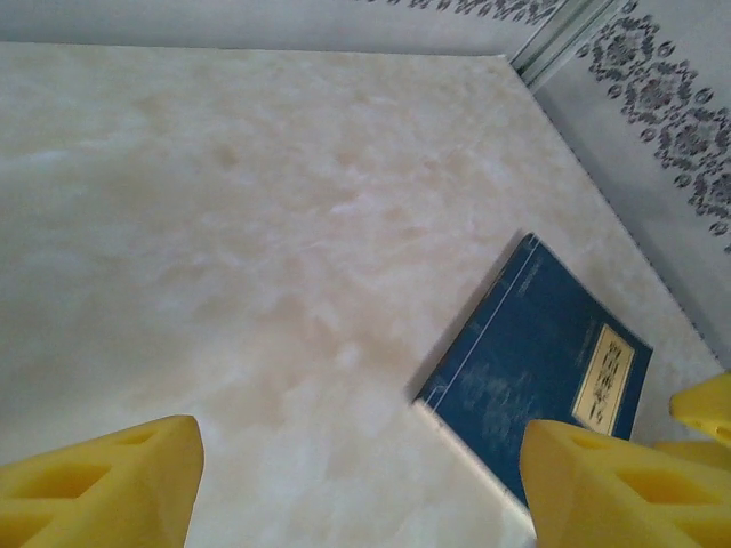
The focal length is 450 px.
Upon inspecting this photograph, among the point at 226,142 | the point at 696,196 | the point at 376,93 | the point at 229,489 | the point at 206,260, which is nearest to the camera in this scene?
the point at 229,489

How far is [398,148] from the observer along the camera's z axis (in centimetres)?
33.0

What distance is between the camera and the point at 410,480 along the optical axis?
220 mm

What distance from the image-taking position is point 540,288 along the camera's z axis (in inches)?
12.68

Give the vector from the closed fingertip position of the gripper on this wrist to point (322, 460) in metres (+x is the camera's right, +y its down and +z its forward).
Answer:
(-0.017, 0.049, 0.110)

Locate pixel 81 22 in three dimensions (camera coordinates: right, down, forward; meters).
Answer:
(-0.151, -0.140, 0.243)

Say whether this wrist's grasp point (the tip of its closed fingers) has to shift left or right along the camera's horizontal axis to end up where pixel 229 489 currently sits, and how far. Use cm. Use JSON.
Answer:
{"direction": "left", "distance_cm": 5.3}

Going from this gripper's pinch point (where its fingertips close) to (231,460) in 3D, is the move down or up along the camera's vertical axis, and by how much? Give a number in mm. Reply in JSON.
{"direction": "down", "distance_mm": 42}

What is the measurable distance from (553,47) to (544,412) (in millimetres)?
429

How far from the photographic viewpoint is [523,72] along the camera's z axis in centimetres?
52.8

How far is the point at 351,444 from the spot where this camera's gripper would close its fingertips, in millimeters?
128

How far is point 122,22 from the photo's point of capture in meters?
0.256

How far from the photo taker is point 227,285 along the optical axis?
220 mm

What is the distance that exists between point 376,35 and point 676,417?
0.348 metres

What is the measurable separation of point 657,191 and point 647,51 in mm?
143

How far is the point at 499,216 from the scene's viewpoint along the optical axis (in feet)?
1.159

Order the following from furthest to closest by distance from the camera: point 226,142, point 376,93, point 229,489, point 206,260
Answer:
point 376,93
point 226,142
point 206,260
point 229,489

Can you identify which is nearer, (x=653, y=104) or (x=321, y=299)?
(x=321, y=299)

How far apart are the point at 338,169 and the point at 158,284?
0.455 ft

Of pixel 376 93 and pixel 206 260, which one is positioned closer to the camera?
pixel 206 260

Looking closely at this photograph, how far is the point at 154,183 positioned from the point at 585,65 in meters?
0.492

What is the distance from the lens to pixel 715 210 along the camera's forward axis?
1.471 ft

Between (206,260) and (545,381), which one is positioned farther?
(545,381)

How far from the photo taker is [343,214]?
277 millimetres

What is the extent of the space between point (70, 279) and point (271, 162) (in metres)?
0.127

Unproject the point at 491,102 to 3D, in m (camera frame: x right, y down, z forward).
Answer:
(0.129, -0.169, 0.431)

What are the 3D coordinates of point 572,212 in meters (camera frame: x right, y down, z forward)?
(0.198, -0.060, 0.411)
